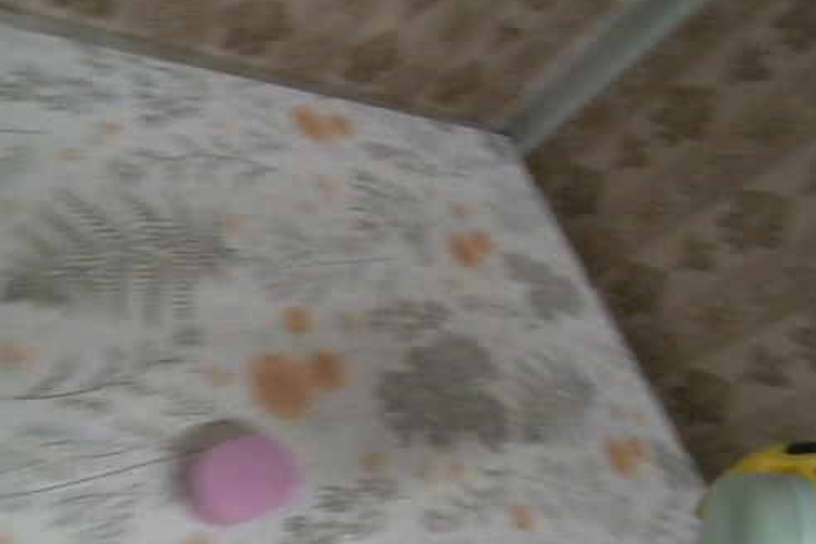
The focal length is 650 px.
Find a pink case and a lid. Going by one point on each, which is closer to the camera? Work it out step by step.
Pink case: at (242, 476), depth ~ 32.7 cm
Lid: at (767, 538), depth ~ 19.3 cm
Compare the depths: 19.3 < 32.7
Closer: lid
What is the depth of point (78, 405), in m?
0.32
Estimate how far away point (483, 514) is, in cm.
45.4
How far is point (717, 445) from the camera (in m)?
0.71
